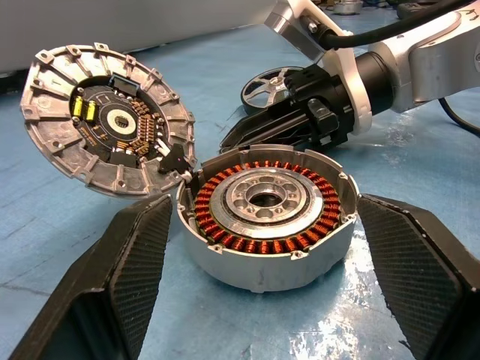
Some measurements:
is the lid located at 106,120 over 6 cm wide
yes

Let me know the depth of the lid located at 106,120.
14.6 cm or so.

